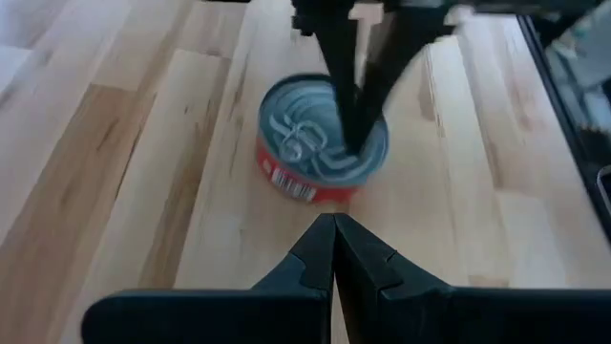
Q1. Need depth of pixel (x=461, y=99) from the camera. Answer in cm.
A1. 28.1

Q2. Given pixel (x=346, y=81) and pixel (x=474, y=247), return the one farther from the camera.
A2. pixel (x=474, y=247)

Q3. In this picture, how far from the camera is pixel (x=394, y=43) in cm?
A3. 14.6

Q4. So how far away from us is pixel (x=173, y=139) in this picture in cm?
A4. 20.1

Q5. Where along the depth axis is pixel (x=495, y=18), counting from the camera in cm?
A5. 36.1

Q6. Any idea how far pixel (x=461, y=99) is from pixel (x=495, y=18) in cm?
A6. 16.2

